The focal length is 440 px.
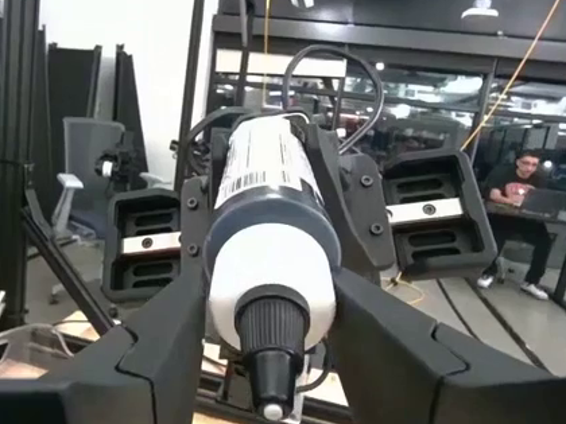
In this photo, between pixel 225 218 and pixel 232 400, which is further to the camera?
pixel 232 400

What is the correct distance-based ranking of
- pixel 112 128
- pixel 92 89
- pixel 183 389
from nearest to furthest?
pixel 183 389
pixel 112 128
pixel 92 89

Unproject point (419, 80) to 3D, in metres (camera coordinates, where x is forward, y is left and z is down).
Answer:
(4.356, -1.293, -1.266)

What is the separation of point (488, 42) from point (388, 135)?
1.152 m

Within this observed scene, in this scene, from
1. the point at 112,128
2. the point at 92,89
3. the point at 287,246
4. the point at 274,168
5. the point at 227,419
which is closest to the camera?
the point at 287,246

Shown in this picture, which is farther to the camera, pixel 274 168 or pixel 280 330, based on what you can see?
pixel 274 168

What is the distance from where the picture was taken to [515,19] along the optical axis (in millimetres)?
4033

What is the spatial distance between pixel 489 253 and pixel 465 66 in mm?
4565

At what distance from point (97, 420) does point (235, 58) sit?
5029 mm

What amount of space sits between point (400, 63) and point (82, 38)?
2.918m

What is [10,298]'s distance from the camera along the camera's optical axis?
0.588 meters

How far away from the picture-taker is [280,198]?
0.107m

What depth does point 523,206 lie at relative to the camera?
4.103 meters

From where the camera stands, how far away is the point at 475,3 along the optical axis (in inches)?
157.48

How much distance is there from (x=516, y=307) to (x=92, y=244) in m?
3.455

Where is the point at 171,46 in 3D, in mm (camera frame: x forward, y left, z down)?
(3697, 967, -1437)

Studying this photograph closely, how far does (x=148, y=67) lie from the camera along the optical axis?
3706 mm

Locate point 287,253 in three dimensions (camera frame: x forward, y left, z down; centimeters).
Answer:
(9.6, -0.1, 0.9)

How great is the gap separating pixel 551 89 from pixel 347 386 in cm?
486.1

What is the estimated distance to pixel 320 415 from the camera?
0.602m

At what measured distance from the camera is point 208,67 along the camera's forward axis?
15.613 feet

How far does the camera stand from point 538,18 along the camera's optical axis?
13.185 feet

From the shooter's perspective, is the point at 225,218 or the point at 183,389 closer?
the point at 183,389
